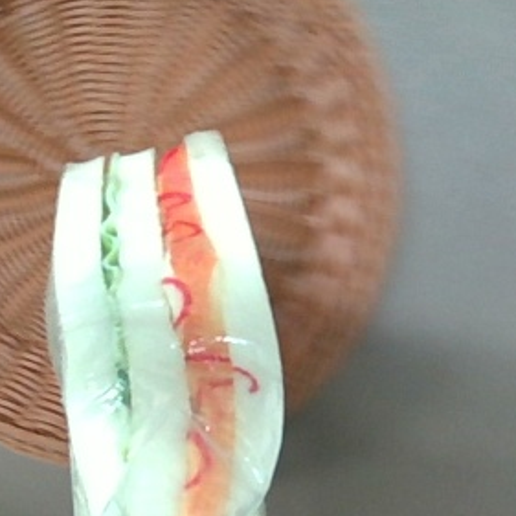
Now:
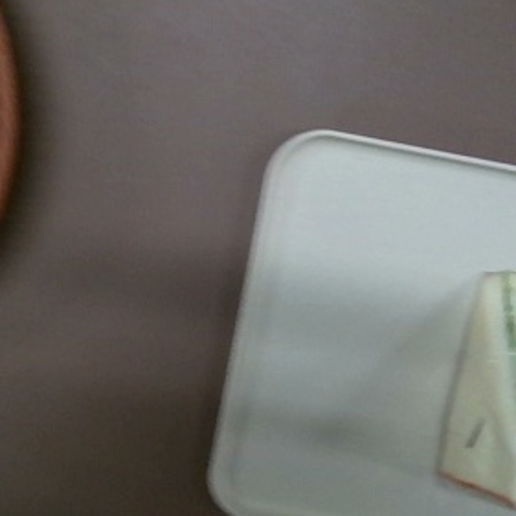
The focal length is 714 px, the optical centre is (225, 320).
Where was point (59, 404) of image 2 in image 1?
out of view
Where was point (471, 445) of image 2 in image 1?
out of view
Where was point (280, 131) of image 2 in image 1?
out of view
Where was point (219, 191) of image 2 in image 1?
out of view
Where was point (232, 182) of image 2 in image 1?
out of view
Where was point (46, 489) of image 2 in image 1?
out of view
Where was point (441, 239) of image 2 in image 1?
out of view
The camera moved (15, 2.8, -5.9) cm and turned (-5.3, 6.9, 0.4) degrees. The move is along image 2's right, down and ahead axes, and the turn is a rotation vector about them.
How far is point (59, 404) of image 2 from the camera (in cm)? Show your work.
In image 1: out of view, so can't triangulate
Depth by eye ≈ 48.6 cm
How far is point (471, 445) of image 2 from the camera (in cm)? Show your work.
In image 1: out of view, so can't triangulate
Depth by eye ≈ 44.6 cm
